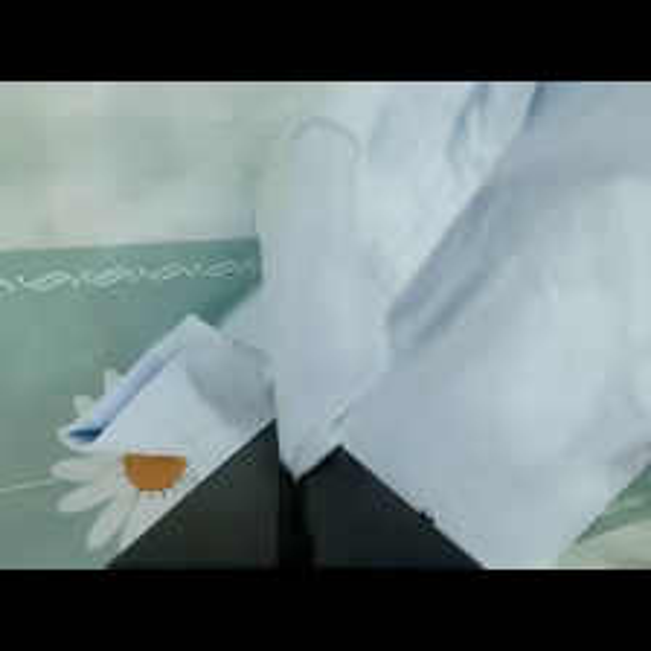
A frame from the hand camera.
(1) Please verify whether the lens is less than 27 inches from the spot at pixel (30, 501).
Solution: yep
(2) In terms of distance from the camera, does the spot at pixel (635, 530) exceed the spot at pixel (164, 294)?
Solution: yep
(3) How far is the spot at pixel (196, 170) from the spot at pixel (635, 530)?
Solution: 18.9 inches
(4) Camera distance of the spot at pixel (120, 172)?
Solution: 16.7 inches
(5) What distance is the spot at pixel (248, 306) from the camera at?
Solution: 17.9 inches
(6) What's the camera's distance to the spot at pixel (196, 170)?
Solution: 17.5 inches
